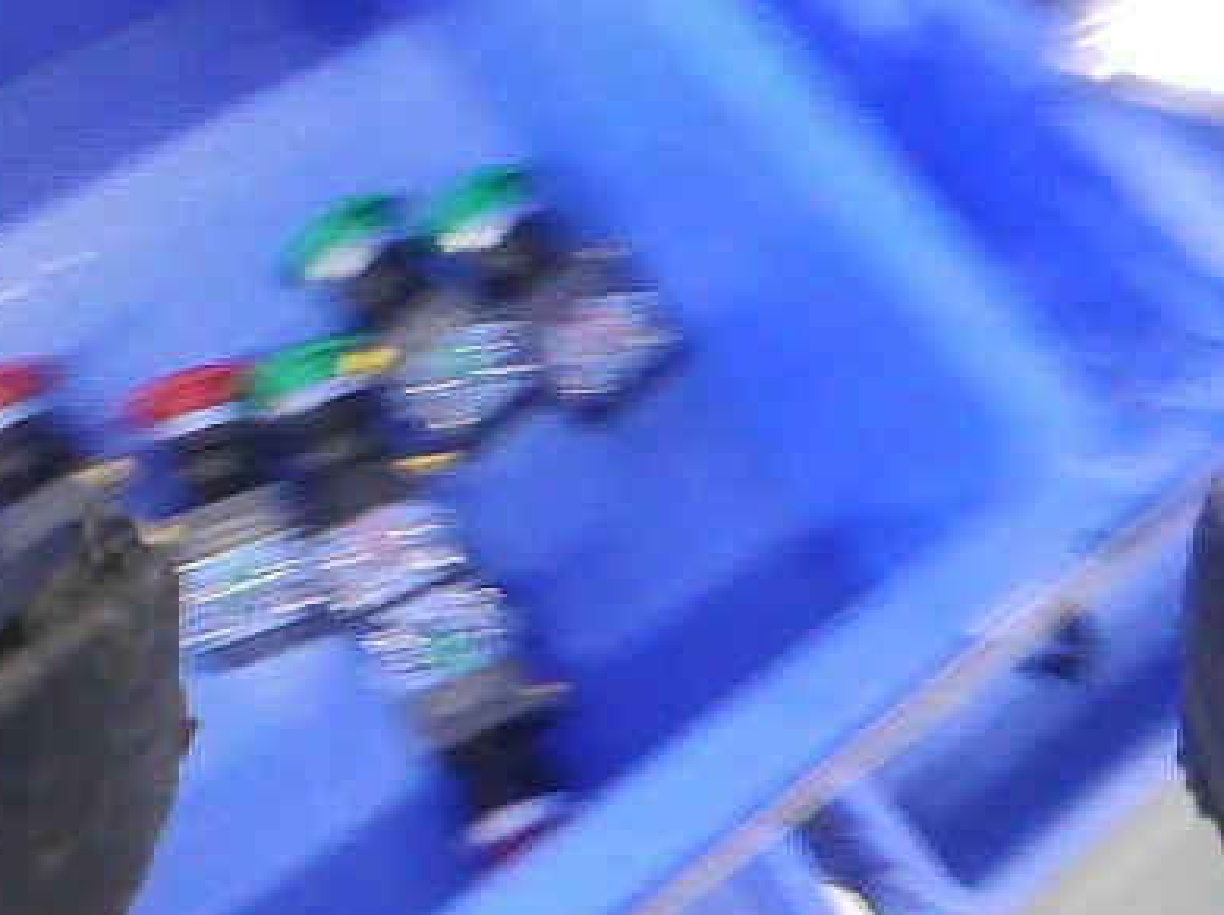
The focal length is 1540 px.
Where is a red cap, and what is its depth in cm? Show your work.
Pixel: (187, 391)
Edge pixels: (125, 412), (242, 376)
Apparent size = √((242 - 125)² + (412 - 376)²) = 122 px
True size ≈ 3.3 cm
Distance from the camera = focal length · true size / apparent size = 1540 · 3.3 / 122 = 41.7 cm
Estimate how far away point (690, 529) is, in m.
0.439
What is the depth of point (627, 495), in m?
0.443
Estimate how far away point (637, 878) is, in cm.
24.9
